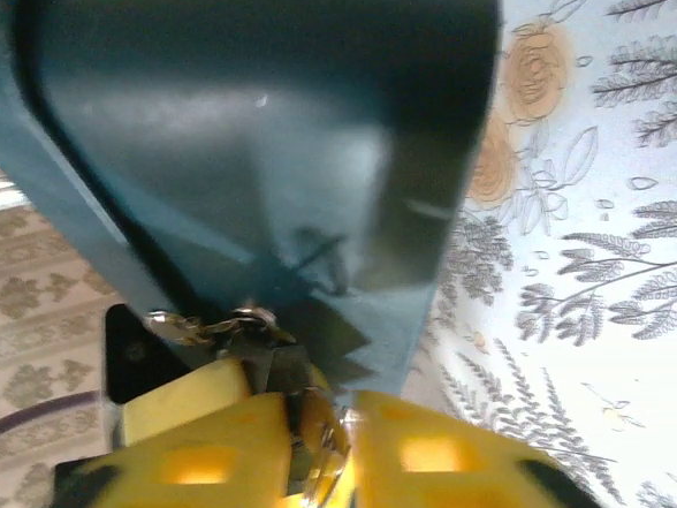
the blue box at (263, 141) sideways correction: 0.3 inches left
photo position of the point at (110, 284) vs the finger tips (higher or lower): Higher
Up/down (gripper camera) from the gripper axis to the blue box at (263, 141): Up
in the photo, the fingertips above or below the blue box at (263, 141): Below
